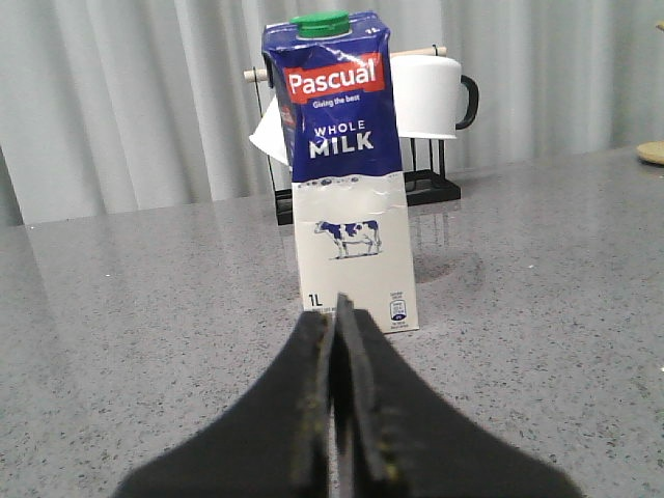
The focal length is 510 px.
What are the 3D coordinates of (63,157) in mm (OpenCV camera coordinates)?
(-393, -104, 754)

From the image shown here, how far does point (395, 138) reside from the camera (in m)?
0.296

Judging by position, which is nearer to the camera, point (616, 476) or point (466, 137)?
point (616, 476)

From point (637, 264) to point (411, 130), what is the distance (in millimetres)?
261

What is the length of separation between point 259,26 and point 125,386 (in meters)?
0.549

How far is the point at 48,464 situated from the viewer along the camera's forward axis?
0.261m

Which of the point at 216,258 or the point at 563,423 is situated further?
the point at 216,258

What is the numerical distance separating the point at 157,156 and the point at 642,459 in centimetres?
69.8

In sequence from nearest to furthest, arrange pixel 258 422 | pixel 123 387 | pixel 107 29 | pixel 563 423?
pixel 258 422 → pixel 563 423 → pixel 123 387 → pixel 107 29

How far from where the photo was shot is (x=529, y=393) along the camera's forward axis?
0.883ft

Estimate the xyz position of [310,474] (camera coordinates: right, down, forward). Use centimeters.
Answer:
(-0.3, 3.0, 6.3)

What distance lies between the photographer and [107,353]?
365 mm

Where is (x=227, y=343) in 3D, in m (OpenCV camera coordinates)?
(-0.073, 0.080, 0.355)

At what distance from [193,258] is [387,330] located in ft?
0.885

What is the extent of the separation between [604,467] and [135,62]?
2.344ft

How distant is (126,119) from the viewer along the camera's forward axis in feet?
2.421

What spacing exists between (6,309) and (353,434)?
48.7 cm

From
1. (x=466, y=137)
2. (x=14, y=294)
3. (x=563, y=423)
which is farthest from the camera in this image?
(x=466, y=137)

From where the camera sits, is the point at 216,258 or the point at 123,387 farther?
the point at 216,258

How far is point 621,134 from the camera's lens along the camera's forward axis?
801 mm

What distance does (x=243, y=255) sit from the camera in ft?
1.730

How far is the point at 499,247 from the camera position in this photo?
466 mm

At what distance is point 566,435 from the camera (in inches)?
9.38
